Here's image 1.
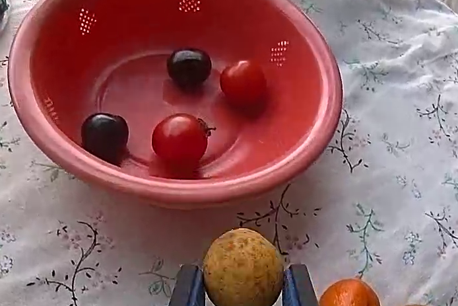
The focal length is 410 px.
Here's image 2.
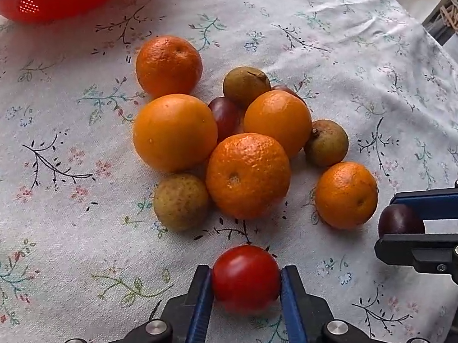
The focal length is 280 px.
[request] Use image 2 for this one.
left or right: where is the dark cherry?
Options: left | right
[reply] right
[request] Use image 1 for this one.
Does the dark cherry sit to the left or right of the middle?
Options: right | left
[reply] left
